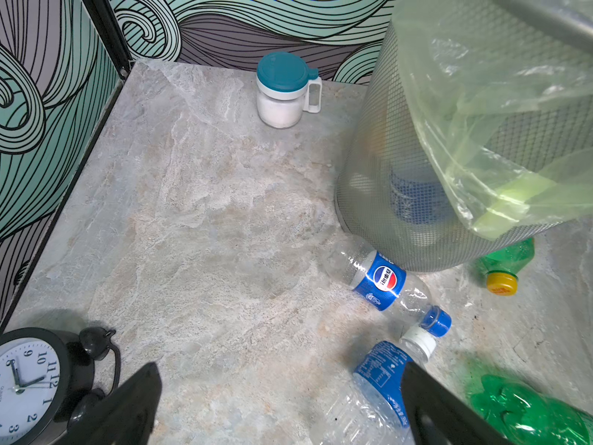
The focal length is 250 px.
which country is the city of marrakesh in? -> marrakesh is in morocco.
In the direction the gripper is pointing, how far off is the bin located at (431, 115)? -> 11.4 cm
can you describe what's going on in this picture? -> a mesh bin with a pale green plastic liner stands on a grey stone-look surface, with several plastic bottles lying around it. there's also a small white container with a handle and a black alarm clock. the wall behind has a swirly, wavy pattern.
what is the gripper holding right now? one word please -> nothing
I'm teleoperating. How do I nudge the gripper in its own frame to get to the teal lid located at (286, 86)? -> Right by 1.4 cm, up by 9.9 cm and forward by 37.6 cm
